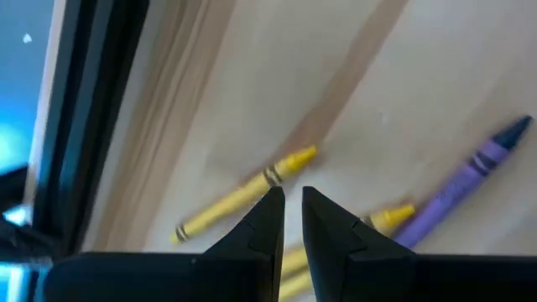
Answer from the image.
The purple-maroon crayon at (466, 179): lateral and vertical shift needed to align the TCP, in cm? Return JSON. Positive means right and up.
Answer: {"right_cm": 6.7, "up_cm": 0.9}
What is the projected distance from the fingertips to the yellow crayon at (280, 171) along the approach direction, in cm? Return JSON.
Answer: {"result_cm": 1.7}
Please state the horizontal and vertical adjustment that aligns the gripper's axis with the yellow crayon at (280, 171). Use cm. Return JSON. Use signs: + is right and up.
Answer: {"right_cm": -0.5, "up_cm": 0.5}
